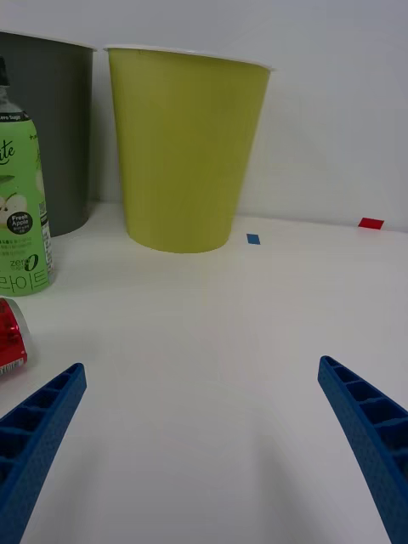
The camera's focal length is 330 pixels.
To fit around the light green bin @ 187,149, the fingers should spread 17 cm.
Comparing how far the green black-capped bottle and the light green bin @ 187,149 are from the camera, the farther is the light green bin.
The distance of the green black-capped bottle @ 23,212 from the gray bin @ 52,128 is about 14 cm.
